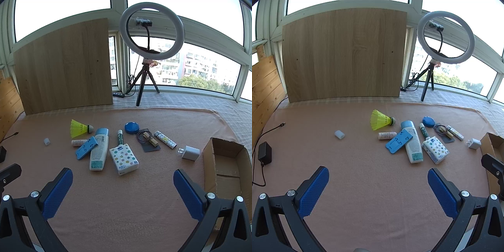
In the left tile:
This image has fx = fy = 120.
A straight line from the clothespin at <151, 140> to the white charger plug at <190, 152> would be 12.4 cm long.
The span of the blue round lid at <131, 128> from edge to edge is 5.0 cm.
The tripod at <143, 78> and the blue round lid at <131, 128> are 25.1 cm apart.
